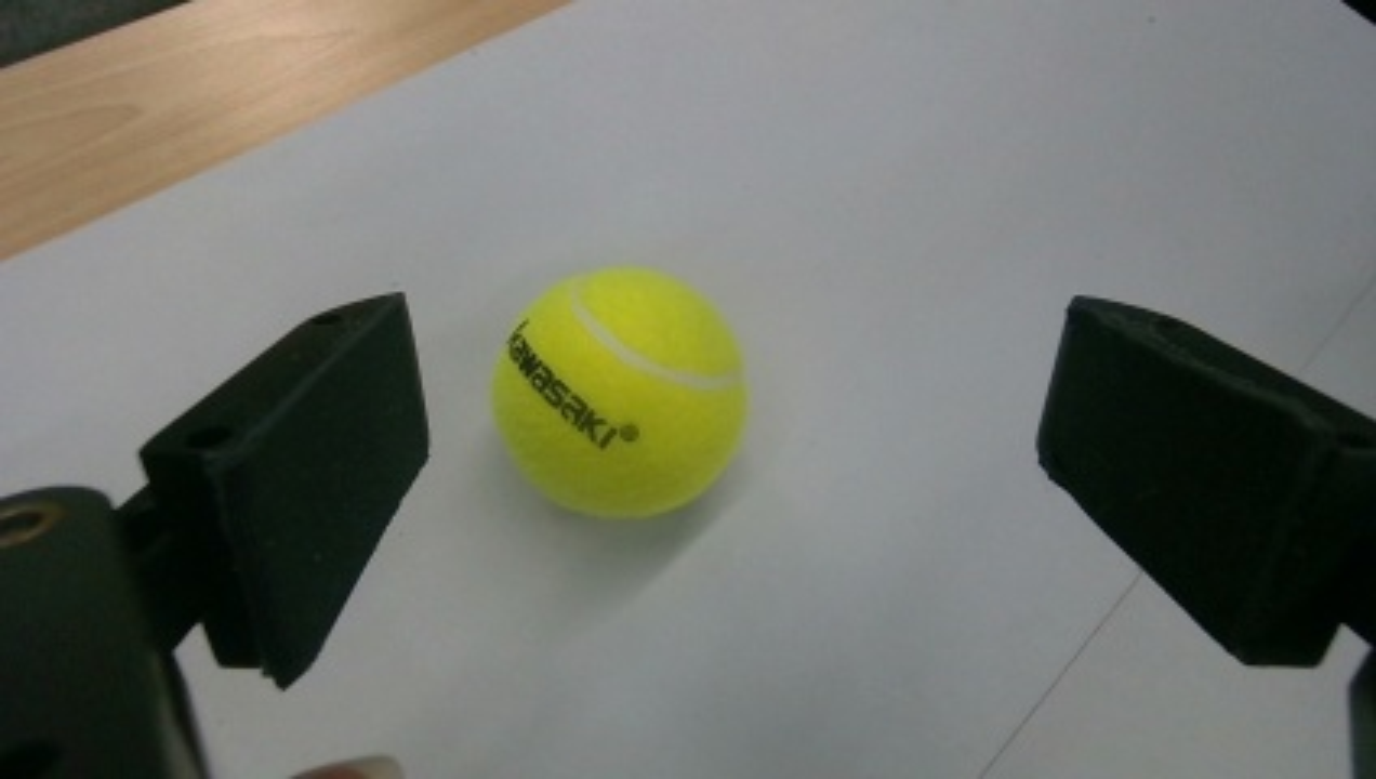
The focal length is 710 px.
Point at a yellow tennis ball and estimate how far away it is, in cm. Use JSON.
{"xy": [621, 391], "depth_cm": 15.8}
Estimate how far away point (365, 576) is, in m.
0.190
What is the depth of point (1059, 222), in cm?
27.9
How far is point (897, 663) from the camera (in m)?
0.204
